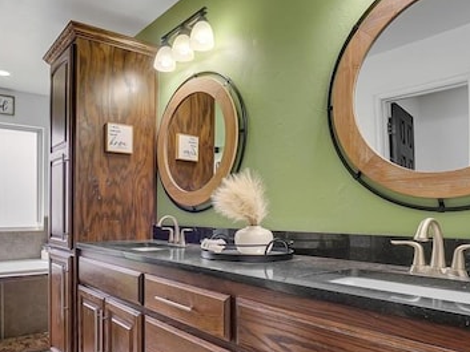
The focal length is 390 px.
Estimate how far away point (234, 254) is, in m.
1.600
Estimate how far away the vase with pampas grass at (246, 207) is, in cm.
168.6
